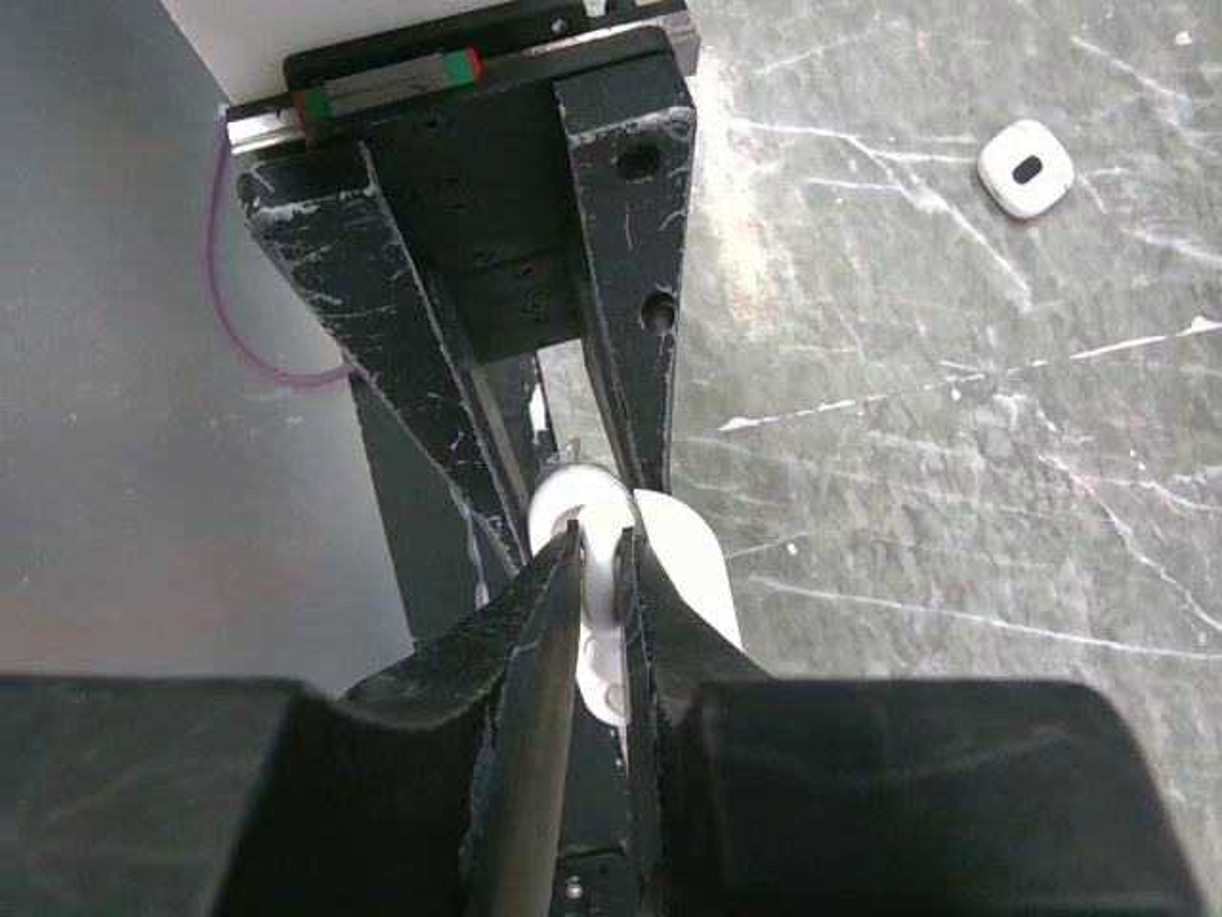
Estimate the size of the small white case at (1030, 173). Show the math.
Actual span ≈ 5.3 cm
Opposite edges: (997, 135), (1055, 202)
Span in the image = √((1055 − 997)² + (202 − 135)²) = 89 px
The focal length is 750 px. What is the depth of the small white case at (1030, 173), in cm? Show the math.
Distance from the camera = focal length × actual span ÷ span in the image = 750 × 5.3 ÷ 89 = 44.7 cm
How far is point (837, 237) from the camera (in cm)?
46.9
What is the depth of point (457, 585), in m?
0.482
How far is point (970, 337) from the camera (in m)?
0.473
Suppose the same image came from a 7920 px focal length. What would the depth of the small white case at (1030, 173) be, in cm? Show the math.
Distance from the camera = focal length × actual span ÷ span in the image = 7920 × 5.3 ÷ 89 = 471.6 cm
